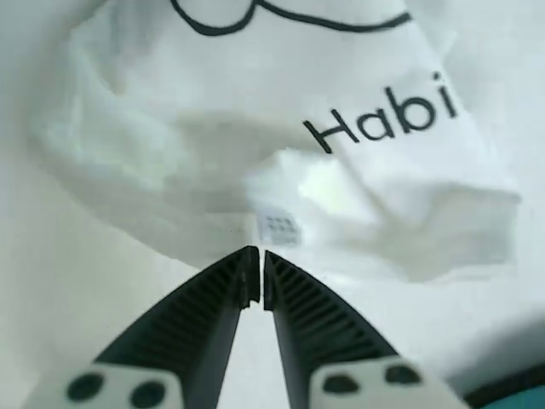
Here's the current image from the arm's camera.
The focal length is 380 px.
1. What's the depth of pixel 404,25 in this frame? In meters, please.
0.152 m
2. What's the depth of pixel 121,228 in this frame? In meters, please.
0.195 m
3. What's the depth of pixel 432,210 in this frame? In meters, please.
0.179 m
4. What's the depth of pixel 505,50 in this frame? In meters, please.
0.161 m
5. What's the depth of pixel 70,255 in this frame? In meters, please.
0.202 m
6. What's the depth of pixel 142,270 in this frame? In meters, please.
0.206 m
